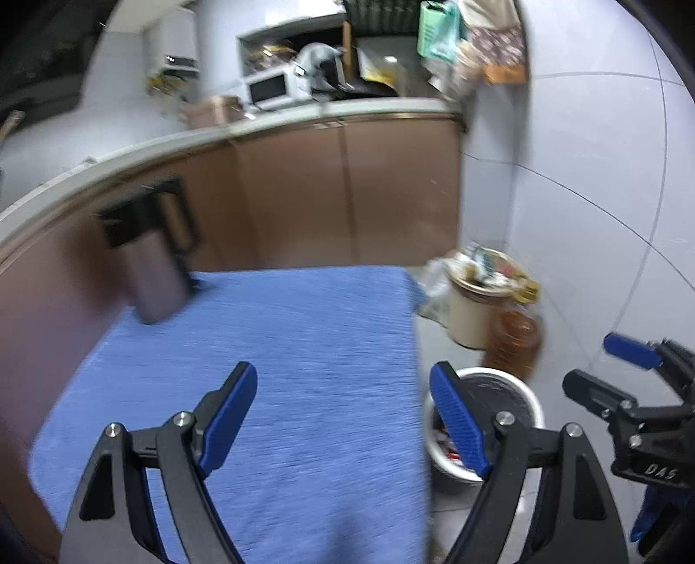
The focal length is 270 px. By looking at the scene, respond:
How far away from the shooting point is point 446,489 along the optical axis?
493mm

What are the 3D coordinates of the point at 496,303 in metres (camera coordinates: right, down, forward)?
(0.441, 0.034, 0.686)

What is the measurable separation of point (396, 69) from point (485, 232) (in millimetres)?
999

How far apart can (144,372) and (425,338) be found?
87.2 centimetres

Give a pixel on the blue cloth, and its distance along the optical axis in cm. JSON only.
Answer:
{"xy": [278, 372], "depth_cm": 30.5}

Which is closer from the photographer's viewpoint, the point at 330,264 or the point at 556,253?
the point at 556,253

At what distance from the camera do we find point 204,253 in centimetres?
79.9

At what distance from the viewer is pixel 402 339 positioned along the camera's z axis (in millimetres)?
326

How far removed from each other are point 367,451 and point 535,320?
68.3cm

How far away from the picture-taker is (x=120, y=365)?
32.8 cm

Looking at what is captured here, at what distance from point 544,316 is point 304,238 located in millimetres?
978

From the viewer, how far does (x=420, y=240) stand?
3.588ft

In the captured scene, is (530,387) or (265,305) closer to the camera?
(265,305)

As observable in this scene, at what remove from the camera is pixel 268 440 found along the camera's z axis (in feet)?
0.757

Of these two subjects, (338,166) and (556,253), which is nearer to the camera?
(556,253)

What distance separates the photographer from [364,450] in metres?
0.214

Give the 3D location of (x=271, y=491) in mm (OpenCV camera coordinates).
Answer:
(-66, 180, 184)

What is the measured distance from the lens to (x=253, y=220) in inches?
44.16
